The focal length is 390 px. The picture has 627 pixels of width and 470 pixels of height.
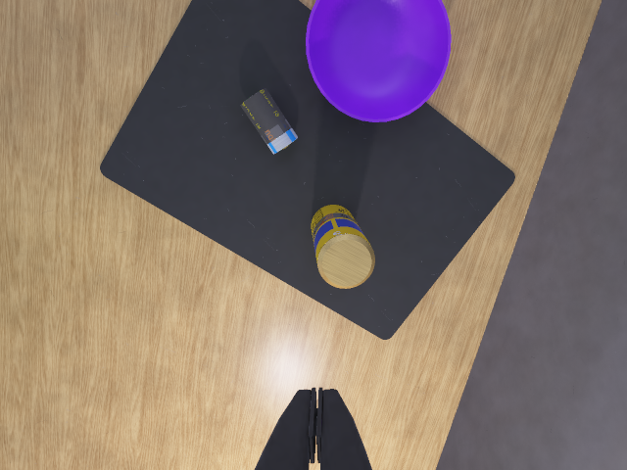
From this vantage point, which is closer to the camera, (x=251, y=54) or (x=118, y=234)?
(x=251, y=54)

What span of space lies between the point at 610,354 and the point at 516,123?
446 millimetres

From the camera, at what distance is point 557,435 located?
0.70 metres

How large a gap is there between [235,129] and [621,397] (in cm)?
69.8

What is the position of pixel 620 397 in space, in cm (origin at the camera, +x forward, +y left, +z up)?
(59.5, -48.5, -25.5)

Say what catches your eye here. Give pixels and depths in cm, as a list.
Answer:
- can [341, 248]: 34.8 cm
- battery [268, 120]: 41.1 cm
- bowl [378, 54]: 42.4 cm

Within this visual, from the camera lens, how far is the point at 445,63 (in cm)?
39.4

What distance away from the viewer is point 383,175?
1.530 feet

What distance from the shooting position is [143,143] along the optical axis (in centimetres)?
44.3

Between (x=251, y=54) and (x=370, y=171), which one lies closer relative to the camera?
(x=251, y=54)

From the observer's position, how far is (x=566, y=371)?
2.324 ft

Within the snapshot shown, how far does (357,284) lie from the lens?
1.180 feet

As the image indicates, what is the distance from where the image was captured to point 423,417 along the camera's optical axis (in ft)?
1.89

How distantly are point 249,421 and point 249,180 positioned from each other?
341 mm

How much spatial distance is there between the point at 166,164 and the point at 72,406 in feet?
1.16

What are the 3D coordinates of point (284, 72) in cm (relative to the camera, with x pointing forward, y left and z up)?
(42.9, 3.1, 17.7)

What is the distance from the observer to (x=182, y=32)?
0.41m
